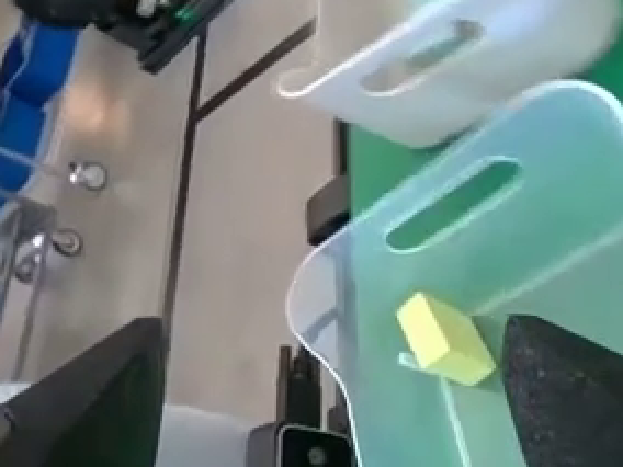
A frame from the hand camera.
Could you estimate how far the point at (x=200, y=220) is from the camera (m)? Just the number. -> 2.24
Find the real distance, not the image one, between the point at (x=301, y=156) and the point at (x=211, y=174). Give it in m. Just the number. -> 0.48
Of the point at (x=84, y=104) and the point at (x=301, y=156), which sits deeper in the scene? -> point at (x=84, y=104)
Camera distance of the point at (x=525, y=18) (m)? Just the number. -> 0.27
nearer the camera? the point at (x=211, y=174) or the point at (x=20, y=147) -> point at (x=211, y=174)
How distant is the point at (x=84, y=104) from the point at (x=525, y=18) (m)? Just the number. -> 3.44
